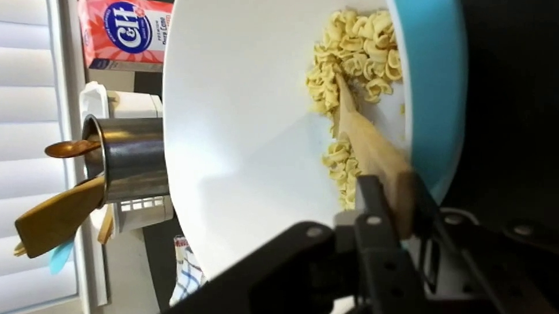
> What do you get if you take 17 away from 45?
It's 28.
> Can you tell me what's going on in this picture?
A black gripper holds a wooden utensil against small pale yellow pasta pieces in a big white-lined bowl or pan, with a utensil holder and a pink C&H package nearby.
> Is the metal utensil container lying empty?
No, it has utensils standing in it.
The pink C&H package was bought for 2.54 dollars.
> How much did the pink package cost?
The pink package cost 2.54 dollars.
> The bowl seen at (238, 84) is how far from the camera (inches)? Leave out the unit.
16.5
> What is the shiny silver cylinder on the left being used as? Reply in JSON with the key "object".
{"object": "utensil holder"}
